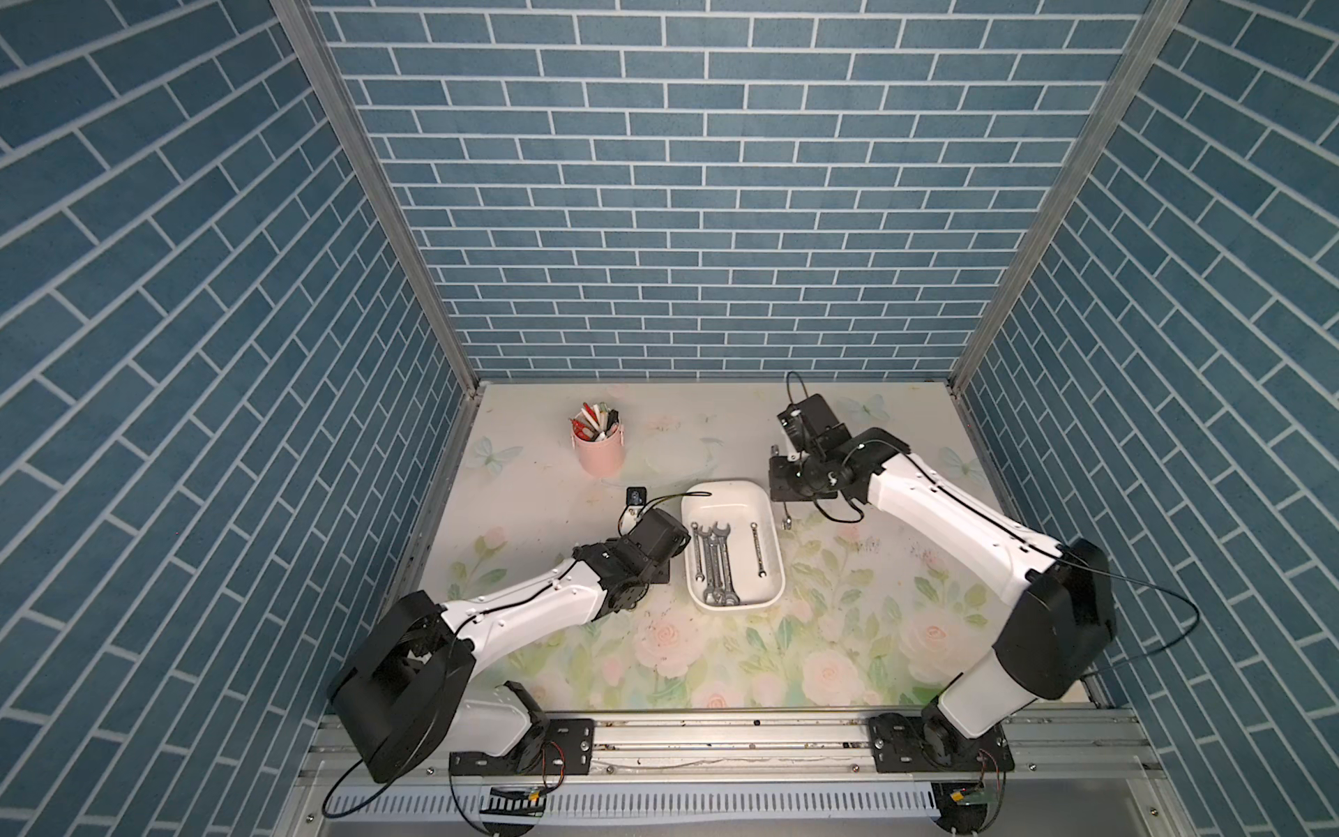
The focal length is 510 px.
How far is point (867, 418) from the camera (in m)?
1.177
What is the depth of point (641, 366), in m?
1.240
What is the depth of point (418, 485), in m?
1.048
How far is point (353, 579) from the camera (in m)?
0.842
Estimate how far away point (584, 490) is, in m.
1.047
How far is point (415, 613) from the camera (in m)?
0.447
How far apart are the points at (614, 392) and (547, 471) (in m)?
0.258
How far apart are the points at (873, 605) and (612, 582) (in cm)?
52.2
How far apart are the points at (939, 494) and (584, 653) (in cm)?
61.1
